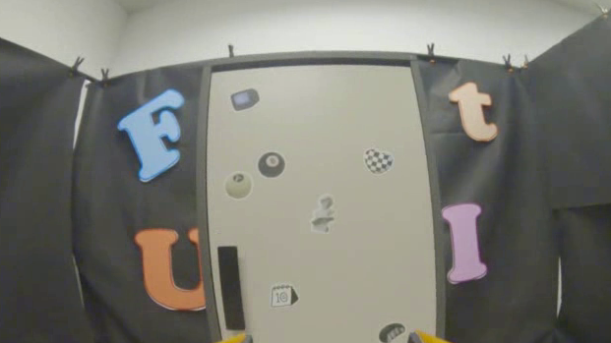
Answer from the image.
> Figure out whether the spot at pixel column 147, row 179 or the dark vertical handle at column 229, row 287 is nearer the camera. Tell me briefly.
That's the dark vertical handle at column 229, row 287.
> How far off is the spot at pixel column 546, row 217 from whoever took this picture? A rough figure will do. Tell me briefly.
Roughly 96 centimeters from the viewpoint.
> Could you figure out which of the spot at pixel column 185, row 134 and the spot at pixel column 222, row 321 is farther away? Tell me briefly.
The spot at pixel column 185, row 134, it's more distant.
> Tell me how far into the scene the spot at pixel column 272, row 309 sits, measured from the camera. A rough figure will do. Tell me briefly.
Its depth is about 45 centimeters.
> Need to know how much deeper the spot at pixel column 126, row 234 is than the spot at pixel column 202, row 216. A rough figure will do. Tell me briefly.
Around 57 centimeters, I think.
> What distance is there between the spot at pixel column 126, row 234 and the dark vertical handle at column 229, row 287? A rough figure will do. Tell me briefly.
Just about 83 centimeters.
